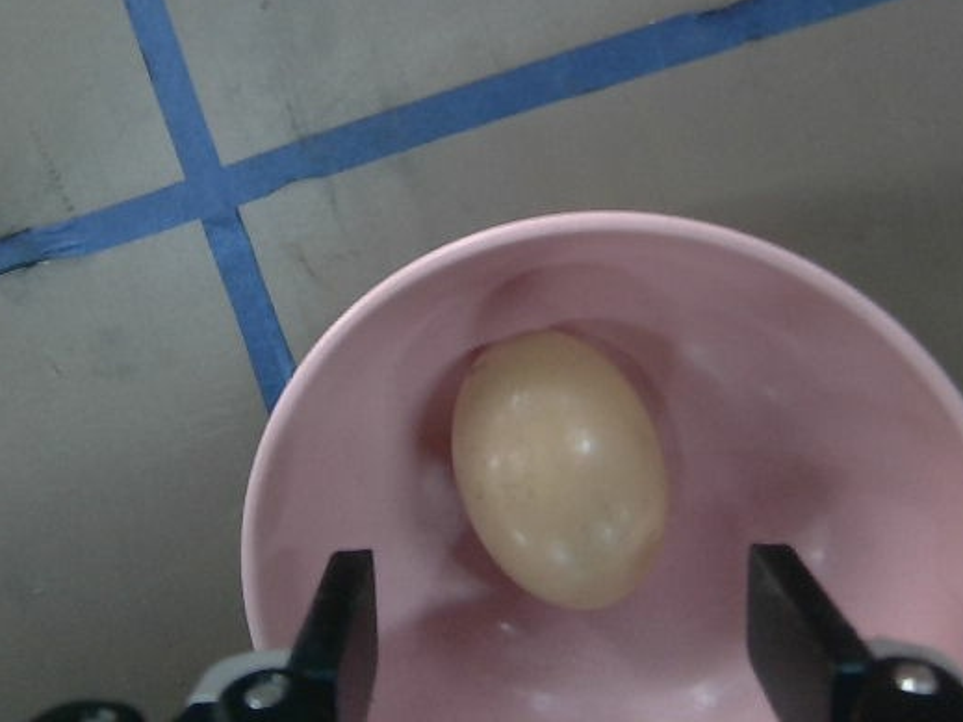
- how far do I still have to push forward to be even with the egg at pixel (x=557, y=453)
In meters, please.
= 0.012
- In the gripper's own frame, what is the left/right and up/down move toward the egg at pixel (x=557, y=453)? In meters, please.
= 0.001 right; 0.022 up
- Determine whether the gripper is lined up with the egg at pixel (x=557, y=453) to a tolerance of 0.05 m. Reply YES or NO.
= YES
